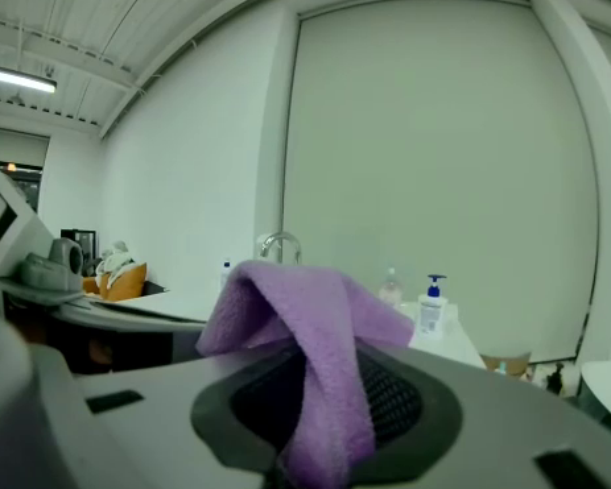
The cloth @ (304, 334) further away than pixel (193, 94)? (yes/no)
No.

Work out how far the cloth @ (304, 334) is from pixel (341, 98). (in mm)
I'd say 1053 millimeters.

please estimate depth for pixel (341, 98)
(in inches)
Looks like 31.9 inches.

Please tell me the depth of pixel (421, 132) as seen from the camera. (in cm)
Estimated at 66.8 centimeters.

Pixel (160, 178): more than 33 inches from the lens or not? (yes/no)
Yes.

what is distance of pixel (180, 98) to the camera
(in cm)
Around 119.4 centimeters.

